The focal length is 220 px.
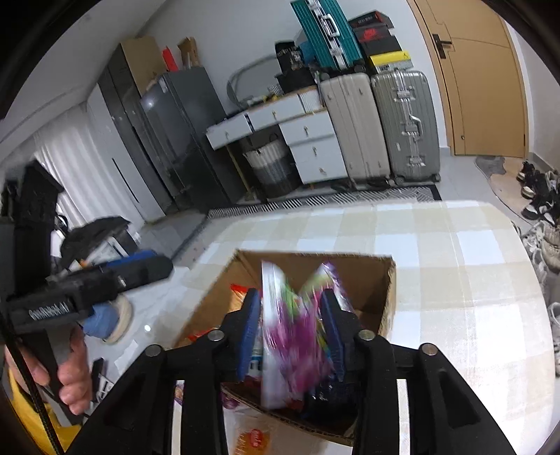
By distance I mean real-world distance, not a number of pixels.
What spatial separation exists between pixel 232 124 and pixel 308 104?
59.6cm

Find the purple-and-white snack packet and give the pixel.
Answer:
(294,336)

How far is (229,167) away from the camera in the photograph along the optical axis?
6.391 feet

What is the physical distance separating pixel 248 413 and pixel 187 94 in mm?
2216

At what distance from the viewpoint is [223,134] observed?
1.503 m

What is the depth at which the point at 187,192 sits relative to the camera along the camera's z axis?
2167mm

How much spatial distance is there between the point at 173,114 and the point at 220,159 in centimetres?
67.2

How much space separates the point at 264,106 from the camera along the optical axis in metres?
1.290

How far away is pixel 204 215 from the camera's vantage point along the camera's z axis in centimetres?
223.2

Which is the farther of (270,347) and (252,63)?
(252,63)

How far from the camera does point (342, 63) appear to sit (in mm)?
967

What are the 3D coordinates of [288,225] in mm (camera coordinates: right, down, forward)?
(-4, -40, 497)

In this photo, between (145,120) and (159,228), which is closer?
(145,120)

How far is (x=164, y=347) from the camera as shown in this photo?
0.323 m

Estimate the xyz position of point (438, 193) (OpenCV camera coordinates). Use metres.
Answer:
(0.943, -0.312, 1.108)

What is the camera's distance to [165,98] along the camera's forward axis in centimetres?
140.5

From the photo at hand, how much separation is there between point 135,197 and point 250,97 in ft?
7.905

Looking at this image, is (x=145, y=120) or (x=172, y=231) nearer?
(x=145, y=120)
